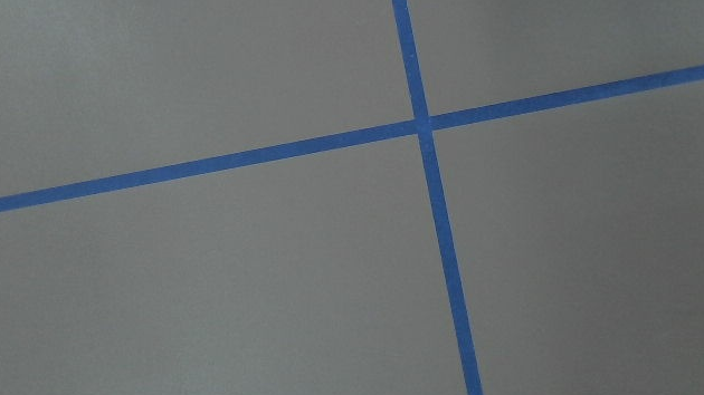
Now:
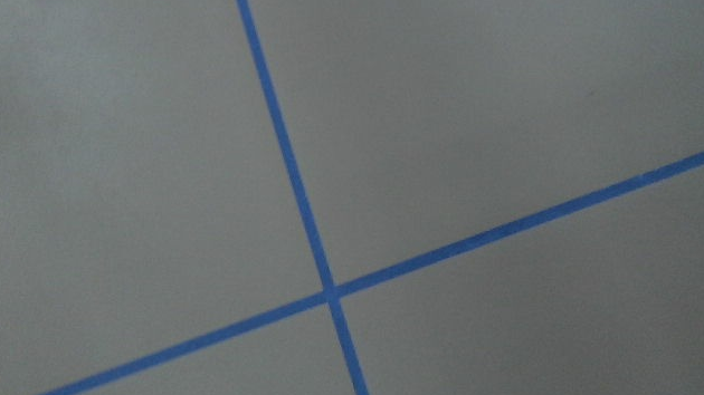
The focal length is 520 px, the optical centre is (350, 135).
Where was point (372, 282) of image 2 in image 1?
[474, 119]
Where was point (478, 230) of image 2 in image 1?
[613, 77]
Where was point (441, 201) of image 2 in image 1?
[575, 37]
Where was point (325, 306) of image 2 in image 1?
[414, 136]
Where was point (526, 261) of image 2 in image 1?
[663, 122]
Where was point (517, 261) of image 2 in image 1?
[652, 120]
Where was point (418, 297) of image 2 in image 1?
[526, 143]
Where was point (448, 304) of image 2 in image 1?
[561, 156]
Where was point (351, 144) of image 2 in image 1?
out of view
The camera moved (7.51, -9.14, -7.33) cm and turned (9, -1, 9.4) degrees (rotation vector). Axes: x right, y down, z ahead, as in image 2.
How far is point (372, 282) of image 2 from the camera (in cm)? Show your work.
Same point in image 1: (474, 119)
Lens distortion: small
Corrected for the turn = (474, 119) rotated by (-9, 1, -9.4) degrees = (487, 180)
Parallax in x = 487 − 372 = 115 px
Pixels from centre = 487 − 350 = 137 px
Depth = (focal length × move right − pixels from centre × move ahead) ÷ parallax = (520 × 7.51 − 137 × (-7.33)) ÷ 115 = (3905.2 − (-1004.21)) ÷ 115 = 4909.41 ÷ 115 = 42.7 cm
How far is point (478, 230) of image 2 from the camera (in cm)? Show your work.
Same point in image 1: (613, 77)
Lens distortion: small
Corrected for the turn = (613, 77) rotated by (-9, 1, -9.4) degrees = (615, 116)
Parallax in x = 615 − 478 = 137 px
Pixels from centre = 615 − 350 = 265 px
Depth = (focal length × move right − pixels from centre × move ahead) ÷ parallax = (520 × 7.51 − 265 × (-7.33)) ÷ 137 = (3905.2 − (-1942.45)) ÷ 137 = 5847.65 ÷ 137 = 42.7 cm
